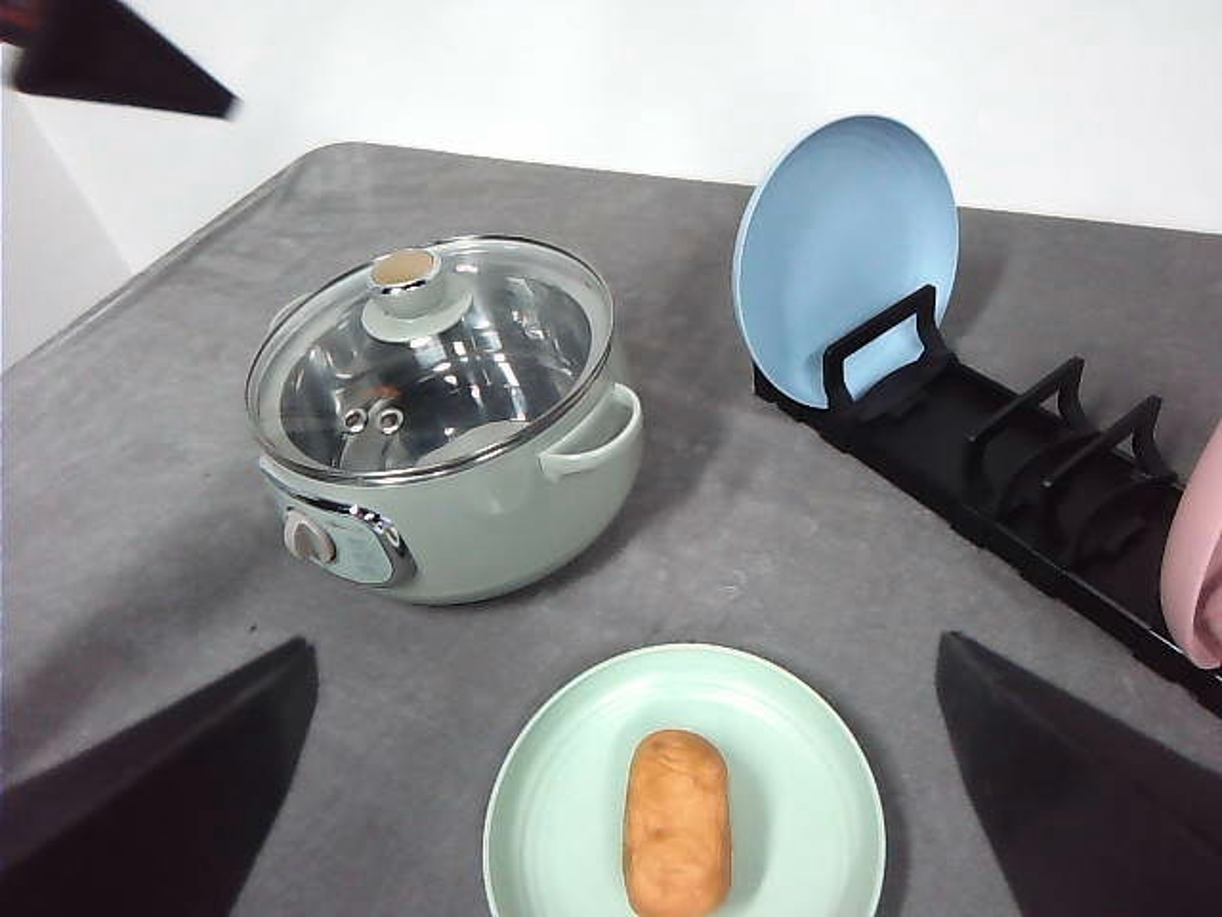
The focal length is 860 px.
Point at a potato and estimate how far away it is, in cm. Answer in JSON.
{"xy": [676, 816], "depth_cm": 40.6}
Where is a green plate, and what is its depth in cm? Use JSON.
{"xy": [554, 805], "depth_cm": 46.6}
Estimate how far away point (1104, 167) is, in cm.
74.5
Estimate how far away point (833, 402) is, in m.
0.61
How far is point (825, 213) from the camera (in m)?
0.60
